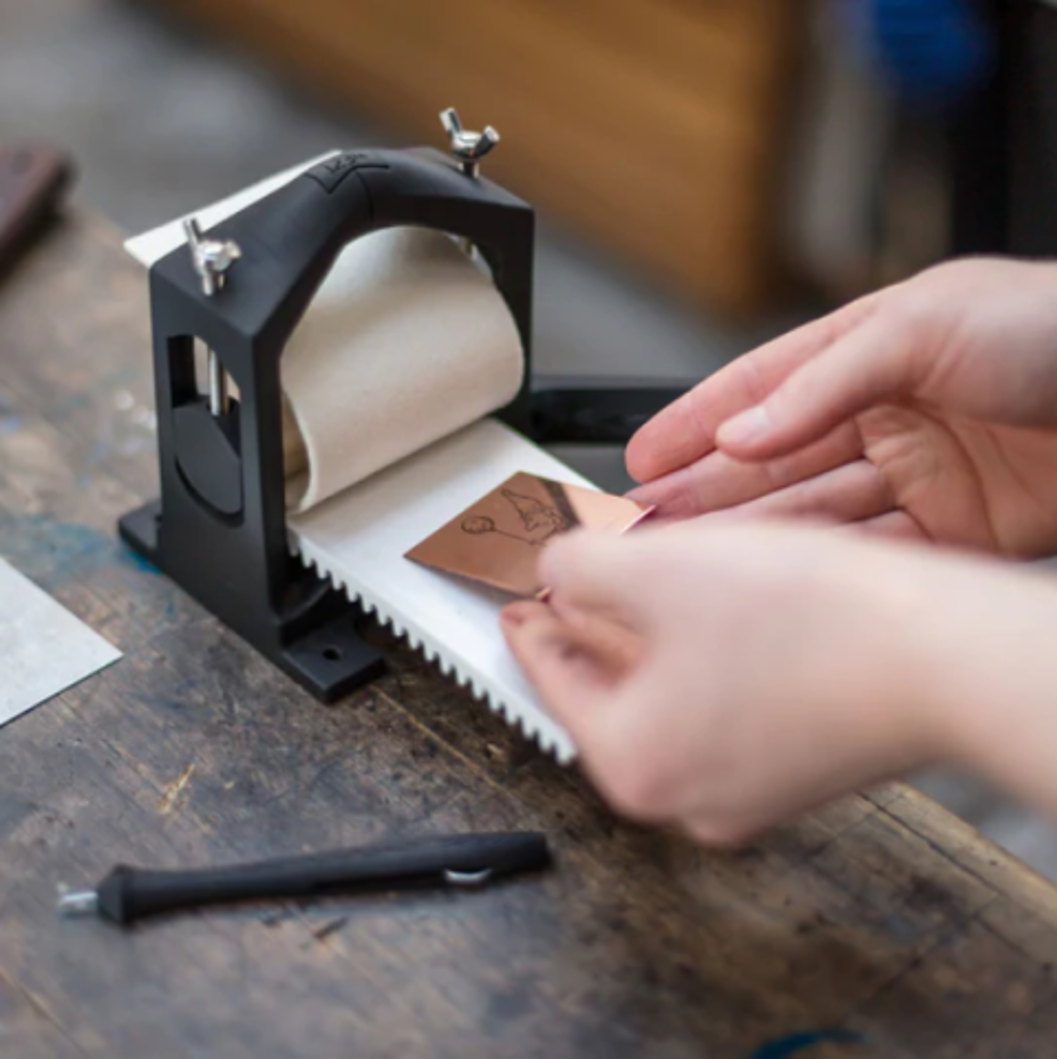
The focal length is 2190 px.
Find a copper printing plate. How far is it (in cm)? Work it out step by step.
Location: (519, 530)
Edge pixels: (407, 557), (652, 508)
Apparent size = sqrt((652 - 407)**2 + (557 - 508)**2) = 250 px
Actual size ~ 5.2 cm
Depth = focal length * actual size / apparent size = 2190 * 5.2 / 250 = 45.6 cm
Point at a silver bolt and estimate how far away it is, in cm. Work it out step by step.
Location: (212, 283)
Edge pixels: (193, 217), (219, 415)
Apparent size = sqrt((219 - 193)**2 + (415 - 217)**2) = 200 px
Actual size ~ 4.0 cm
Depth = focal length * actual size / apparent size = 2190 * 4.0 / 200 = 43.8 cm
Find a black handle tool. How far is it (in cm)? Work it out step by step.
Location: (312, 876)
Edge pixels: (60, 903), (546, 850)
Apparent size = sqrt((546 - 60)**2 + (903 - 850)**2) = 489 px
Actual size ~ 9.3 cm
Depth = focal length * actual size / apparent size = 2190 * 9.3 / 489 = 41.7 cm
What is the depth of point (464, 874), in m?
0.424
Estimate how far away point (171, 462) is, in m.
0.473
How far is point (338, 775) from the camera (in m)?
0.446
